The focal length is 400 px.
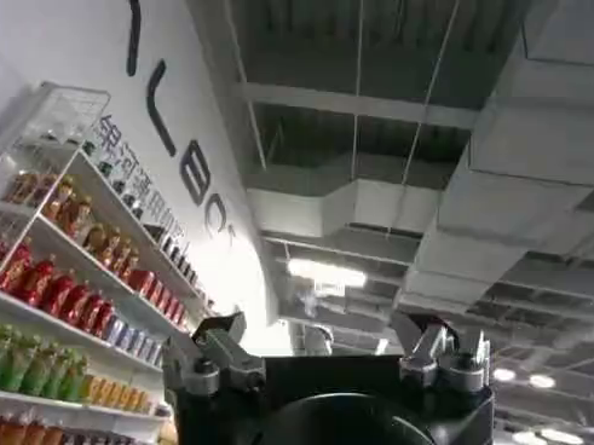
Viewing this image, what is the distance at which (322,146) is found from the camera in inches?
167.67

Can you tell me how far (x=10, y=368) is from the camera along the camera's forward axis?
60.00 inches

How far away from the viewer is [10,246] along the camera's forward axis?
4.638 feet

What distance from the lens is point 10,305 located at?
1.39m

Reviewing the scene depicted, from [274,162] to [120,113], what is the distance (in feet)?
7.71

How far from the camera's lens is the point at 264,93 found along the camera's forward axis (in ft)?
11.20

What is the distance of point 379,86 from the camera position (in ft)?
9.99

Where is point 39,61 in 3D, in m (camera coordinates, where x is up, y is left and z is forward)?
(0.659, 1.052, 1.604)

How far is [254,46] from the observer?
3.53 metres

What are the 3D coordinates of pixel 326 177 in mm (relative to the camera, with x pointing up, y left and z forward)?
(467, -300, 4086)

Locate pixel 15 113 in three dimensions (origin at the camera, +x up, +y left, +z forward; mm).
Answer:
(427, 1100, 1530)

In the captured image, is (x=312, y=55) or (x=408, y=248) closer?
(x=312, y=55)

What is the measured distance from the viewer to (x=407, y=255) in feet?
15.04

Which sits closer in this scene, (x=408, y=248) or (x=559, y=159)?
(x=559, y=159)

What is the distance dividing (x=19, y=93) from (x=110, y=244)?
2.505ft

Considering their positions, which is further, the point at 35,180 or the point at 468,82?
the point at 468,82

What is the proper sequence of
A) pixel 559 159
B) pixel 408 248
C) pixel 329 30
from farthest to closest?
pixel 408 248
pixel 329 30
pixel 559 159

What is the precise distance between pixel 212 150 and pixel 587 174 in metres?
2.70

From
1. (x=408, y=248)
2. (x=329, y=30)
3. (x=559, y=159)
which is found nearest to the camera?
(x=559, y=159)

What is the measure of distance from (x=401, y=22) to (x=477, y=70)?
661 mm

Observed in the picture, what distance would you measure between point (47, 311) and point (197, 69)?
2.01 metres

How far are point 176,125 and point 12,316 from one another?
1.63m

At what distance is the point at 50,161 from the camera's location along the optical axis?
5.190ft
